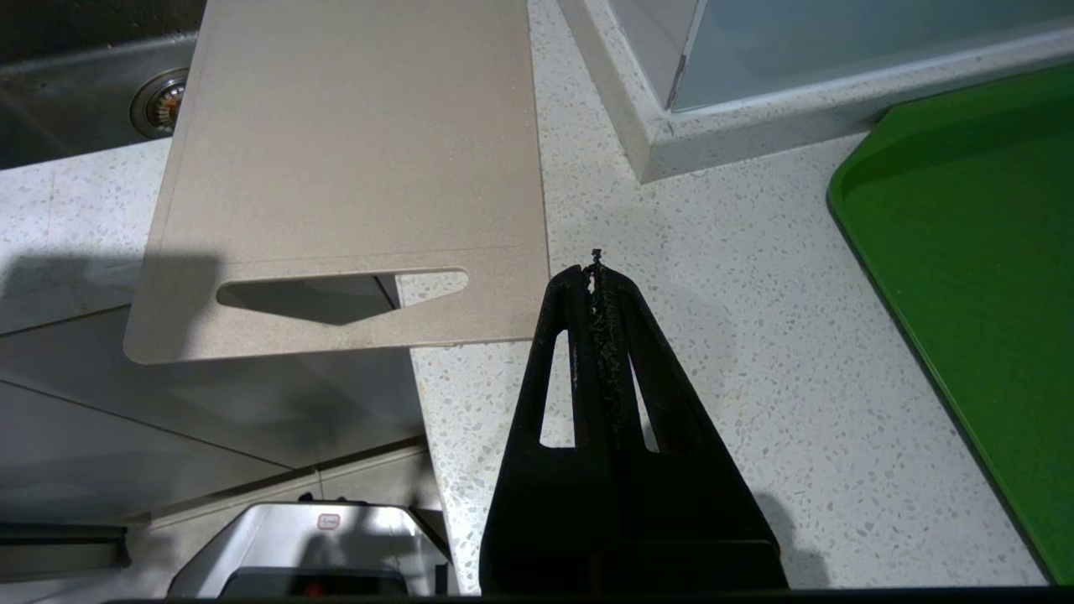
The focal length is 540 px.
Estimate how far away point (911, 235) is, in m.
0.337
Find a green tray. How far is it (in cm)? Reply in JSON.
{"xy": [952, 187], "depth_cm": 35.3}
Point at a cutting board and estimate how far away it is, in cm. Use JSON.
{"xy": [352, 170], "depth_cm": 35.5}
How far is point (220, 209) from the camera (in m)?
0.343
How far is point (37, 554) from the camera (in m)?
0.899
